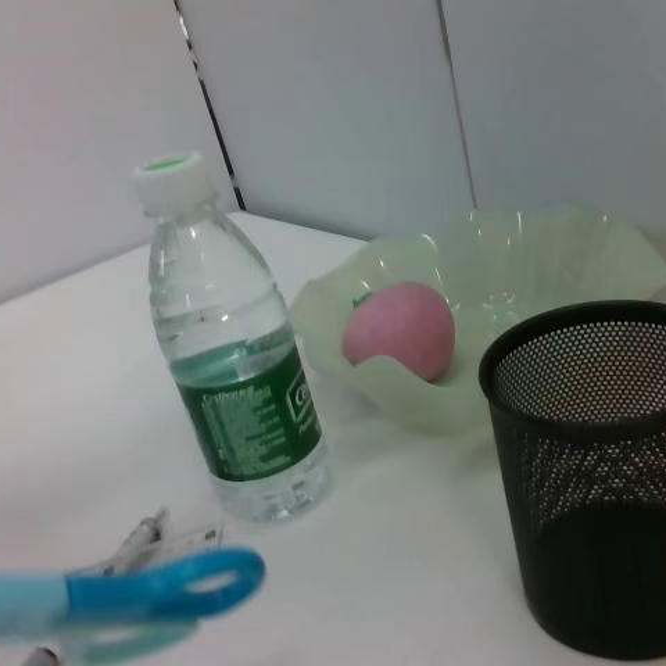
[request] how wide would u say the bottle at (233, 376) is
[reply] 5.8 cm
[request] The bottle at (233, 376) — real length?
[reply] 17.8 cm
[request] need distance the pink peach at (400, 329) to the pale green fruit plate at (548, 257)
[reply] 13.1 cm
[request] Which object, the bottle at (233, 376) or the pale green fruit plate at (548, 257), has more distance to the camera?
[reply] the pale green fruit plate
